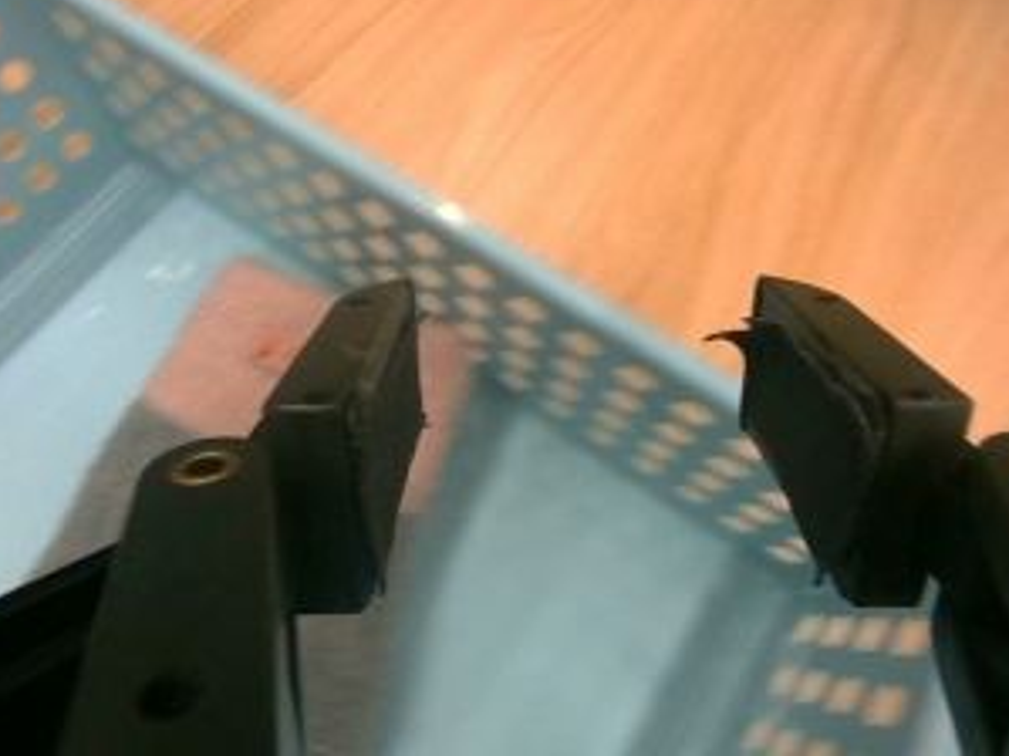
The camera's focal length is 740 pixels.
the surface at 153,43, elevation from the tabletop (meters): 0.087
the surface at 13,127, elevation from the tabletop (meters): 0.046
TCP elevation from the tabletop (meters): 0.130
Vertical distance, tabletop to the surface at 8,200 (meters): 0.028
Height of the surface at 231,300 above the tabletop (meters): 0.000
